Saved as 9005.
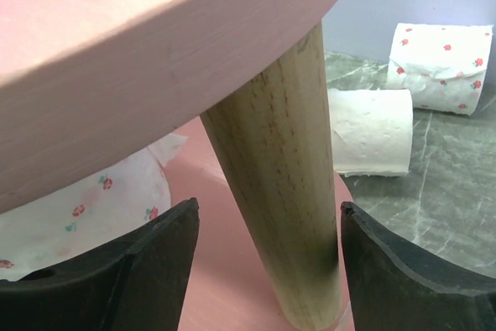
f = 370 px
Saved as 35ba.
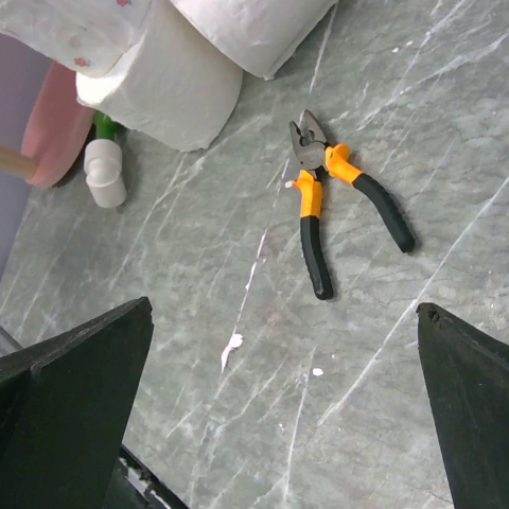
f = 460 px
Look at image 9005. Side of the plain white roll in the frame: right.
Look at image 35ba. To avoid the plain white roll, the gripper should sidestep right.
